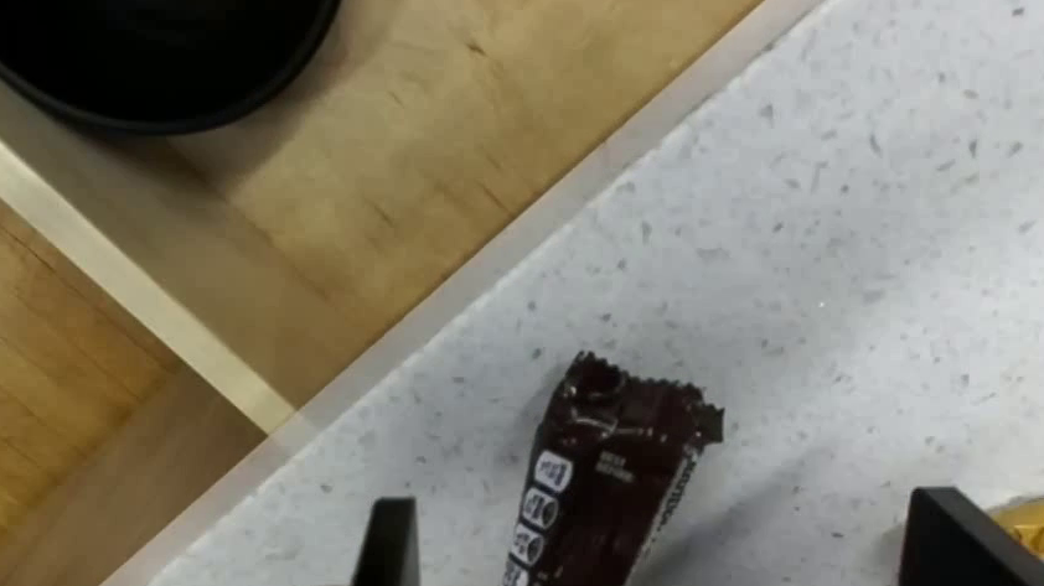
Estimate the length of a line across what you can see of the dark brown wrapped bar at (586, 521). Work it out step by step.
Actual size ~ 2.9 cm
Edges: (523, 485), (643, 555)
Size in the image = sqrt((643 - 523)**2 + (555 - 485)**2) = 139 px
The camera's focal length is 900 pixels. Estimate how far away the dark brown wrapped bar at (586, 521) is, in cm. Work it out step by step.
Distance from the camera = focal length * actual size / size in the image = 900 * 2.9 / 139 = 18.8 cm
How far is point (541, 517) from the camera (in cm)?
18.7
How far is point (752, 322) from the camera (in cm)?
19.2
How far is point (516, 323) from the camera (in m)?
0.192
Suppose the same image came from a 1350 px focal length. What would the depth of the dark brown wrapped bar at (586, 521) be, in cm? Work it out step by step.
Distance from the camera = focal length * actual size / size in the image = 1350 * 2.9 / 139 = 28.2 cm
